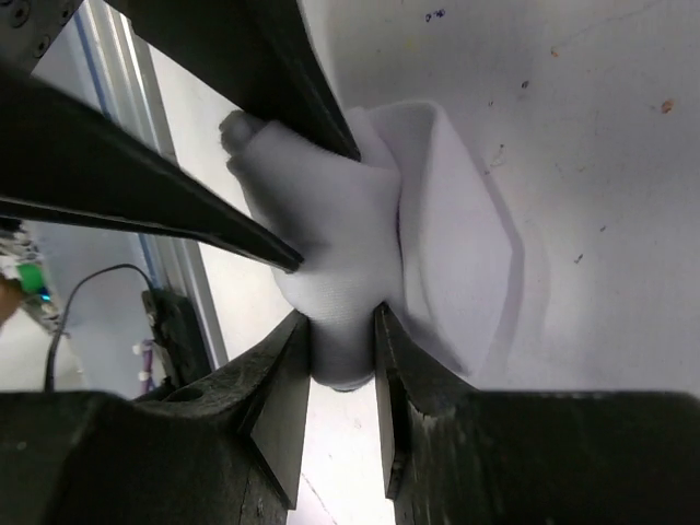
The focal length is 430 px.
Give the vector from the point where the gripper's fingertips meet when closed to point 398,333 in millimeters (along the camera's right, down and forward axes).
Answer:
(16, 1, -36)

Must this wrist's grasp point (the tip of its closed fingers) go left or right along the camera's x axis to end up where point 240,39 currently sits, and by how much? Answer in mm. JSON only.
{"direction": "left", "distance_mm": 20}

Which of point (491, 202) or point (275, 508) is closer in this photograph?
point (275, 508)

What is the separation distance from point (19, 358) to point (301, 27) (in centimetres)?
111.2

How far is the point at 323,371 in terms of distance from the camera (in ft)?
0.444

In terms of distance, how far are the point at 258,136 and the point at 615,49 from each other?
0.085m

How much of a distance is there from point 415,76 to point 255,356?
92 mm

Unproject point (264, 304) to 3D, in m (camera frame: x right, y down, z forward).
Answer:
(-0.051, 0.024, 0.232)

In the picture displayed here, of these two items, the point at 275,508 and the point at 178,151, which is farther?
the point at 178,151

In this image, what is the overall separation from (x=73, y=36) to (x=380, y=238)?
0.295 m

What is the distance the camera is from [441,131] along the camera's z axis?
0.398ft

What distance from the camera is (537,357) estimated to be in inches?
5.09

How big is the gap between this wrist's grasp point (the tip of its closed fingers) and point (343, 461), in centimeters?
11.6

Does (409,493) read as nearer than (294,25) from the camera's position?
Yes

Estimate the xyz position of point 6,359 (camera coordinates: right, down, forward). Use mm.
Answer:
(-741, 208, 893)

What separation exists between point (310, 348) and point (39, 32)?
0.349ft

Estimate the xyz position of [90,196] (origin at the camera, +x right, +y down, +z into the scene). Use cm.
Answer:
(-4.2, -1.0, 6.7)

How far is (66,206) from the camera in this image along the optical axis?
65 millimetres

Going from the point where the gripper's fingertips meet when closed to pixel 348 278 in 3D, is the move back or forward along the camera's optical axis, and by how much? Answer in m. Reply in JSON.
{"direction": "back", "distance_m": 0.024}

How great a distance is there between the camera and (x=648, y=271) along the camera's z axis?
0.102m

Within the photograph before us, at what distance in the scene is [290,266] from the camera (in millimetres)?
116

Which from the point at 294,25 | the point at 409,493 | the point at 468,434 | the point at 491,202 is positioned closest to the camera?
the point at 468,434

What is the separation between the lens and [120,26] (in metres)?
0.242

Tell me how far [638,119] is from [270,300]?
7.02 inches

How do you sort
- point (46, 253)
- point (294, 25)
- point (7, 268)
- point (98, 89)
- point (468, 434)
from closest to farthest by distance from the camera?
point (468, 434)
point (294, 25)
point (98, 89)
point (46, 253)
point (7, 268)

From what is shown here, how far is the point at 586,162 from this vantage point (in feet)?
0.341

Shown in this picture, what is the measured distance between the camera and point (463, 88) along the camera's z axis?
0.120 metres
